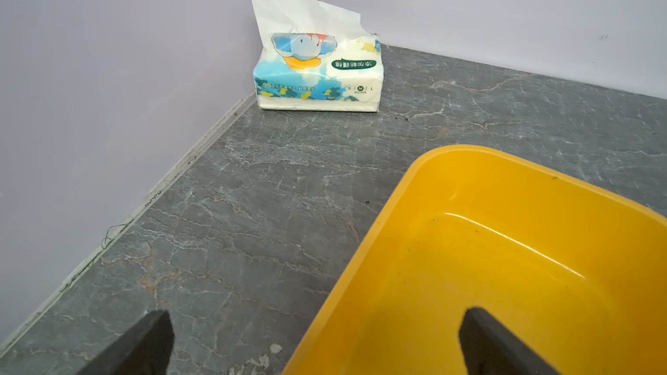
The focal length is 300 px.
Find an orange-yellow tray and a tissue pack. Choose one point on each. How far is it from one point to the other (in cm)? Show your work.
Orange-yellow tray: pixel (492, 233), depth ≈ 22.9 cm
Tissue pack: pixel (320, 63), depth ≈ 31.2 cm
Gap in the image plane ≈ 19.8 cm
Depth gap = 31.2 - 22.9 = 8.3 cm
Distance = sqrt(gap in the image plane^2 + depth gap^2) = sqrt(19.8^2 + 8.3^2) = 21.5 cm
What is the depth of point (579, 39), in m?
0.364
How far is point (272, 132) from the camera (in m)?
0.333
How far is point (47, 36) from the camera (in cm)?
20.7
